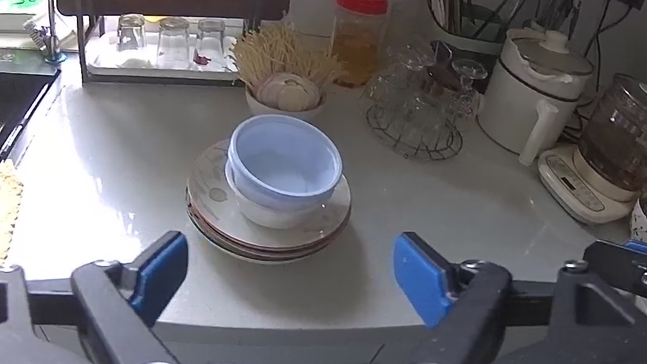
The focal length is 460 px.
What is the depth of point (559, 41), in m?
0.676
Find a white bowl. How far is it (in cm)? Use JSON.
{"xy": [638, 218], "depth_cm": 56.9}
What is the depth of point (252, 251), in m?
0.447
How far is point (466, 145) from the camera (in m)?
0.742
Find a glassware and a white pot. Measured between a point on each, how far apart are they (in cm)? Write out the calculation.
Glassware: pixel (173, 29), depth ~ 74.8 cm
White pot: pixel (527, 108), depth ~ 69.4 cm
Offset in the image plane ~ 61.4 cm
Depth offset = 74.8 - 69.4 = 5.4 cm
Distance = sqrt(offset in the image plane**2 + depth offset**2) = sqrt(61.4**2 + 5.4**2) = 61.6 cm
